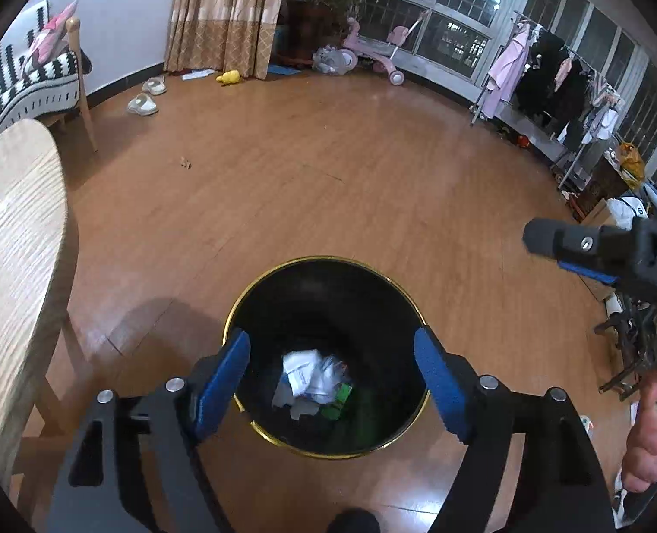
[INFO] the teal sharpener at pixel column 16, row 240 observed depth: not in frame
[INFO] spatial distance the point at column 364, row 54 to the point at column 534, row 141: 80.8 inches
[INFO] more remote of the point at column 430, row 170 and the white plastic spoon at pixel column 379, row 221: not visible
[INFO] camera depth of the black bin at pixel column 259, row 280: 11.8 inches
